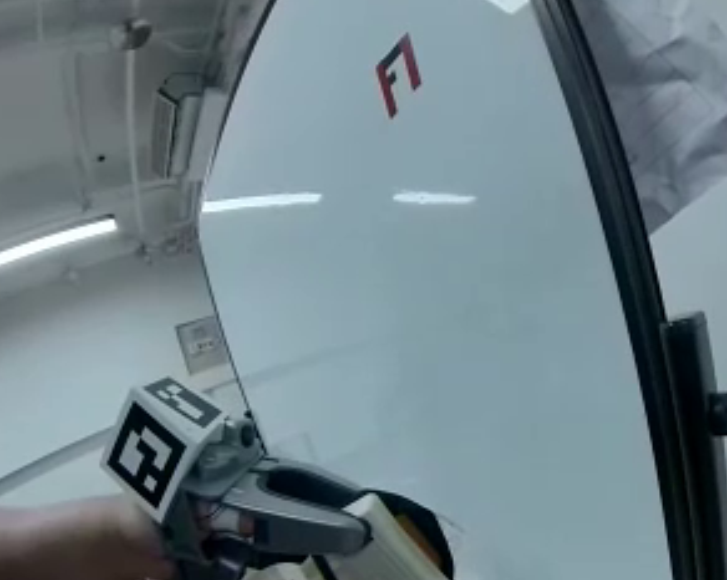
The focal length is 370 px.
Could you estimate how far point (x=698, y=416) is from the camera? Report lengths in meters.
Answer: I'd say 0.125 meters.
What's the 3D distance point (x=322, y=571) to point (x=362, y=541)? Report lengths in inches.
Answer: Roughly 46.3 inches in a straight line.
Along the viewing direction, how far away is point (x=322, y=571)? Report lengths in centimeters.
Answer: Depth: 111.0 centimeters.
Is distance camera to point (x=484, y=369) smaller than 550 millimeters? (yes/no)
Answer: Yes
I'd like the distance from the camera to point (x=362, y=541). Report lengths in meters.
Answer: 0.230 meters from the camera.
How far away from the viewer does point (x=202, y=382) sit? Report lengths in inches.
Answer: Estimated at 193.3 inches.
